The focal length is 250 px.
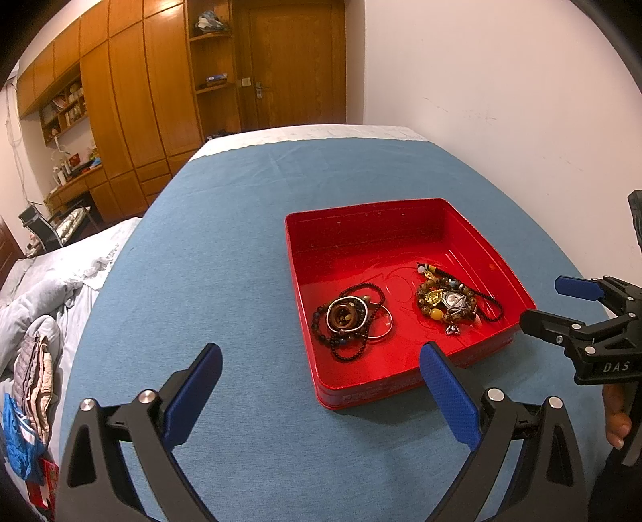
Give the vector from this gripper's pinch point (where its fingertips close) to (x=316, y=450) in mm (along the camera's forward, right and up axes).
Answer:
(45, -3, -122)

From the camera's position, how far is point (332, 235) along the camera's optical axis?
345mm

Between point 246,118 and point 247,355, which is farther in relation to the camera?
point 246,118

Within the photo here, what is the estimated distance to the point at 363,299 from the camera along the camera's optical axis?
27.7 cm

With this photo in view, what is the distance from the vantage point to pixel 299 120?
2176mm

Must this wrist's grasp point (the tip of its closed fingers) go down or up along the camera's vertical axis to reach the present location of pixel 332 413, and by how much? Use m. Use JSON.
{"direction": "down", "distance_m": 0.096}

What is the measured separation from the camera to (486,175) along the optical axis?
2.170 ft

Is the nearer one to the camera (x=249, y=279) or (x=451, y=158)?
(x=249, y=279)

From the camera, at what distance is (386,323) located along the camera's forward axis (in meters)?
0.268

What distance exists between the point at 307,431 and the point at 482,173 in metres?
0.904

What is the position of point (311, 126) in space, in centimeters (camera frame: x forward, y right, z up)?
(98.2, -4.1, 66.2)

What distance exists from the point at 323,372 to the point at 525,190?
0.738 meters

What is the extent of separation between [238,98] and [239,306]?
219.0 centimetres

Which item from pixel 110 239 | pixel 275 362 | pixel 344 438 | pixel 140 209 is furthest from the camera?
pixel 140 209

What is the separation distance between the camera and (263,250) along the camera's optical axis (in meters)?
0.362

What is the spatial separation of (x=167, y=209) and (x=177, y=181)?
192 mm

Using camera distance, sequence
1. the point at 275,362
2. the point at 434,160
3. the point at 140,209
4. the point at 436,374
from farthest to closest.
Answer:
the point at 140,209 → the point at 434,160 → the point at 275,362 → the point at 436,374

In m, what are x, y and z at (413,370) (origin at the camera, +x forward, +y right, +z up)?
(0.165, 0.070, -0.073)

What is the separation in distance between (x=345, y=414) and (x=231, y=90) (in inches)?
91.63

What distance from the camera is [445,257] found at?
1.124 feet

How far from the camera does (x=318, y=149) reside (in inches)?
27.67

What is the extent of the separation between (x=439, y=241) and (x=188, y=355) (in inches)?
15.56

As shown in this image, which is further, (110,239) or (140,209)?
(140,209)

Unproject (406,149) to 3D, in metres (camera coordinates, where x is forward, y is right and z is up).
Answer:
(0.740, 0.298, 0.423)

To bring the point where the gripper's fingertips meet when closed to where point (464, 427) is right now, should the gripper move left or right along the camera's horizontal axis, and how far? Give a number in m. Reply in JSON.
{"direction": "right", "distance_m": 0.047}

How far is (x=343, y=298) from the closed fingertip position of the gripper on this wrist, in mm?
151

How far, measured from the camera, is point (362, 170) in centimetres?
57.2
